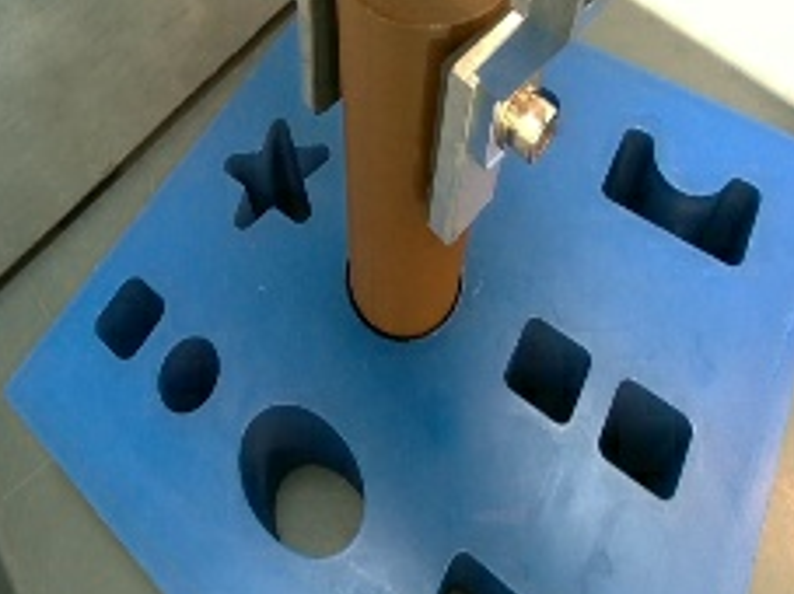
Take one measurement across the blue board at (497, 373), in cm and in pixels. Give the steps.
Actual size ≈ 26.3 cm
Endpoints: (39, 346), (793, 391)
Apparent size = sqrt((793 - 39)^2 + (391 - 346)^2) = 755 px
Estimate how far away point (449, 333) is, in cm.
19.2
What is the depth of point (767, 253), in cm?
19.2
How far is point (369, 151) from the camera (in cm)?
15.1
